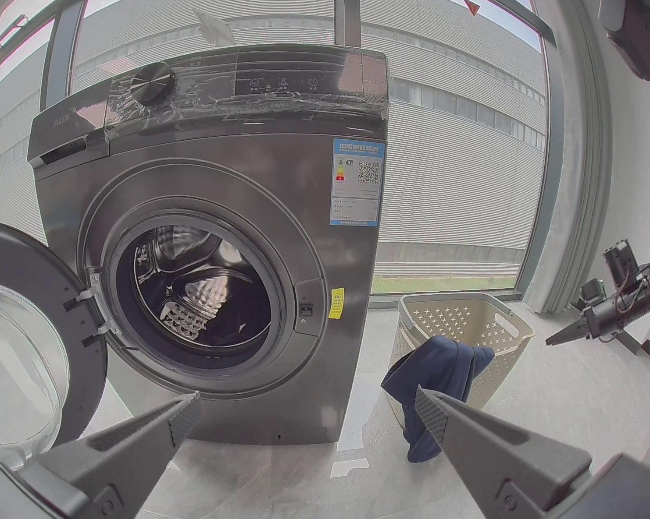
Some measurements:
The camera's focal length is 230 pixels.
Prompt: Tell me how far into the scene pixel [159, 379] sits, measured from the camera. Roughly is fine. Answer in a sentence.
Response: Along the camera's viewing axis, pixel [159, 379] is 37 cm out.

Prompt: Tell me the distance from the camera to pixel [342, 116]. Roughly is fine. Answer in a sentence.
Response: The estimated depth of pixel [342, 116] from the camera is 25 cm.

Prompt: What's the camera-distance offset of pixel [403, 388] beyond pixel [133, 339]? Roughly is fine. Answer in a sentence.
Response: The distance from the camera to pixel [403, 388] minus the distance to pixel [133, 339] comes out to 10 cm.

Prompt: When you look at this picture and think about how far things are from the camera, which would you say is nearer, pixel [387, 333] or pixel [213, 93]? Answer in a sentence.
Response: Of pixel [387, 333] and pixel [213, 93], the camera is closer to pixel [213, 93].

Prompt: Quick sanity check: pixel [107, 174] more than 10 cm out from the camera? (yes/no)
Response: yes

